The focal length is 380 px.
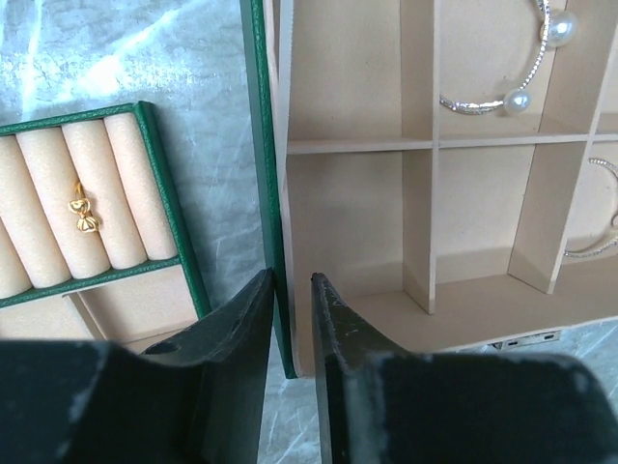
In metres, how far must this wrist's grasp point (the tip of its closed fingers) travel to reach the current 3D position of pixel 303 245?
0.05

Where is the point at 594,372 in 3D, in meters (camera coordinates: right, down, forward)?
(0.209, 0.101, 0.272)

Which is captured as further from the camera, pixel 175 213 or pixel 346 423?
pixel 175 213

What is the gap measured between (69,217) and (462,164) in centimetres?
19.0

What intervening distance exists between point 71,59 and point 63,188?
0.180ft

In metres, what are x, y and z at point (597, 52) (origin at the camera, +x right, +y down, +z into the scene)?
(0.134, -0.084, 0.173)

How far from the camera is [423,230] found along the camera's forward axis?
181 mm

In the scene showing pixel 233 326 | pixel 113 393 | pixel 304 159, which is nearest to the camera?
pixel 113 393

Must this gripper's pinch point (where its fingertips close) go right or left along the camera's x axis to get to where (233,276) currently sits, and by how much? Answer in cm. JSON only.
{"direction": "left", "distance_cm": 3.3}

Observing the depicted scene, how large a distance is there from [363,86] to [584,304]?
0.15m

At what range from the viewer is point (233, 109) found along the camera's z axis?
0.571 feet

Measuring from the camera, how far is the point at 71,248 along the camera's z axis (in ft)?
0.51

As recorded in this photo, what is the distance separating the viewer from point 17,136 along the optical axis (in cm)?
14.3

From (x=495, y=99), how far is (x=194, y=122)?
0.505ft

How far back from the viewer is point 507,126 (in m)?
0.20

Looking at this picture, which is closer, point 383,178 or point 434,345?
point 434,345

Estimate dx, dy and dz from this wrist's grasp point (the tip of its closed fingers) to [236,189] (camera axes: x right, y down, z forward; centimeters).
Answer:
(-2.9, -3.9, 3.5)

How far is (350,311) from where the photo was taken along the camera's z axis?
0.332 ft

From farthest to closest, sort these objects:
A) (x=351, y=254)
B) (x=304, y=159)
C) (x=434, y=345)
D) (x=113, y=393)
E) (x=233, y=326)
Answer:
1. (x=351, y=254)
2. (x=304, y=159)
3. (x=434, y=345)
4. (x=233, y=326)
5. (x=113, y=393)

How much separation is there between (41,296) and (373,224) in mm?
158

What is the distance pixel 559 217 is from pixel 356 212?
0.10 m

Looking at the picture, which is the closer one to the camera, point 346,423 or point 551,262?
point 346,423

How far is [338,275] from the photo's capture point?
0.20 metres

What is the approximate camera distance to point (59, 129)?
0.15 m

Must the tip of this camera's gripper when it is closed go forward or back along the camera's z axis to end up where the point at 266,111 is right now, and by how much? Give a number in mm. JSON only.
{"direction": "back", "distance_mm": 33}

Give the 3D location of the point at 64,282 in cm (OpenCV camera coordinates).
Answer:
(-10.5, 2.1, 16.1)

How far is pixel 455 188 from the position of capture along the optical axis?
20.5 centimetres
